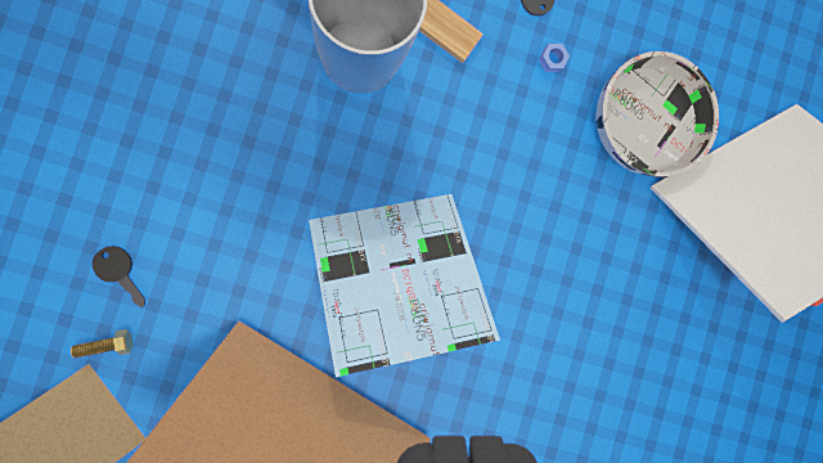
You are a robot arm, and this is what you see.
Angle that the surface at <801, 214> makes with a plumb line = 58 degrees
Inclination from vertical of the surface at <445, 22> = 90 degrees
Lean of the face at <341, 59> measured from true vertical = 1 degree
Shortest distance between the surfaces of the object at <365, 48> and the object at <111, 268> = 16.2 centimetres
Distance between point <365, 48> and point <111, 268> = 20.5 centimetres
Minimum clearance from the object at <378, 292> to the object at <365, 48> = 7.3 centimetres
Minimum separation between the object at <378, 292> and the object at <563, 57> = 10.5 centimetres
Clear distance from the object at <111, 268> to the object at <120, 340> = 1.5 centimetres
